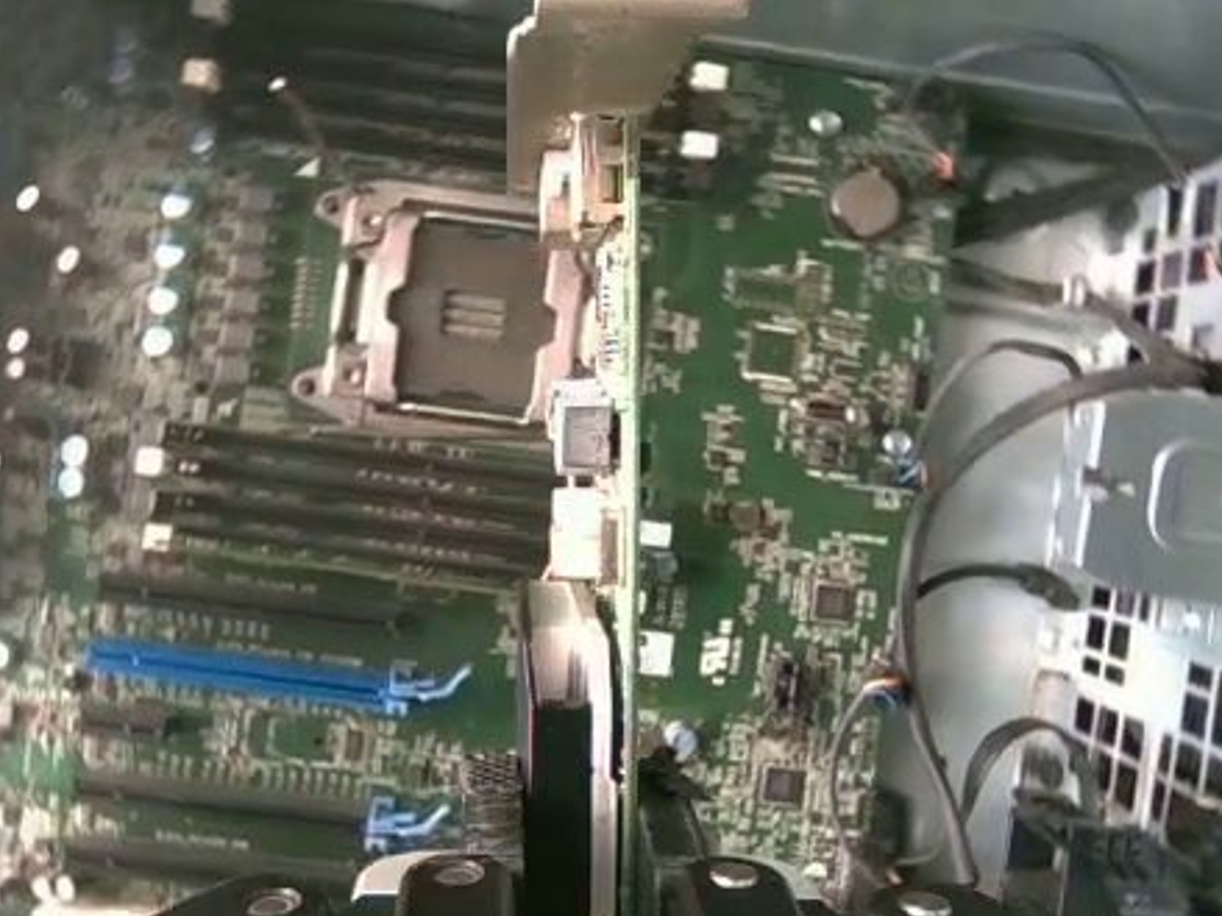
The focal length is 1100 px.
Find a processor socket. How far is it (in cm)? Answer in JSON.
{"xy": [457, 310], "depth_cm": 33.2}
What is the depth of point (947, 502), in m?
0.349
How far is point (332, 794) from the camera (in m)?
0.335
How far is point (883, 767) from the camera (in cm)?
34.4
